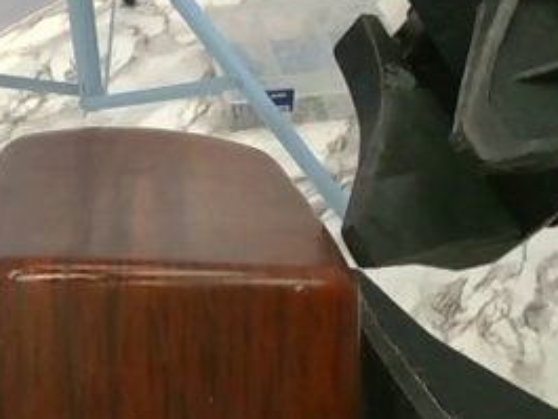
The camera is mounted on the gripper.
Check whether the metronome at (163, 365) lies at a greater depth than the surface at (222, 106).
no
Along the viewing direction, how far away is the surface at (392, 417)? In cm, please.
10.3 cm
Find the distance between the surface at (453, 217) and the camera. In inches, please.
10.3 in
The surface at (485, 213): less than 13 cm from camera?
no
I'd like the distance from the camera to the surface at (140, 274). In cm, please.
10.7 cm
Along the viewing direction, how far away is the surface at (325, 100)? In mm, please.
699 mm
